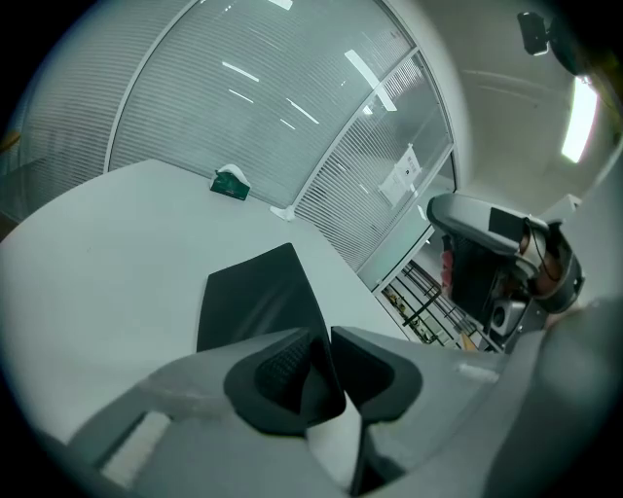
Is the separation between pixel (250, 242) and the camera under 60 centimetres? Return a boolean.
True

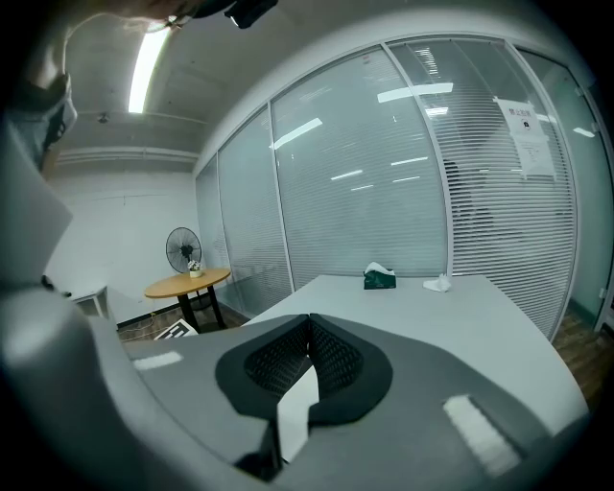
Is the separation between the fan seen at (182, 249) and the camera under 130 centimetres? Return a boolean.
False

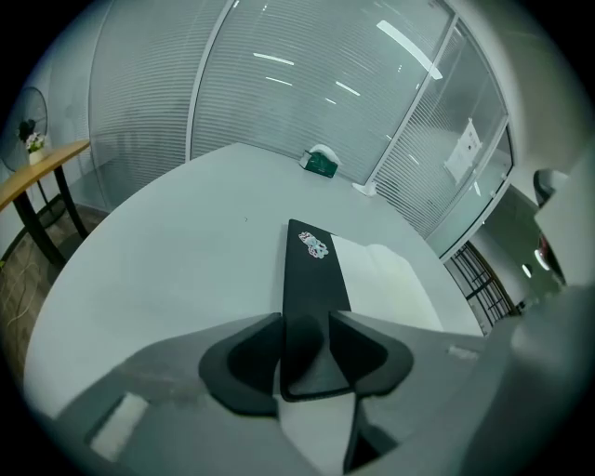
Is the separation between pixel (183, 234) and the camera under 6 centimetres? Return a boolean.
False

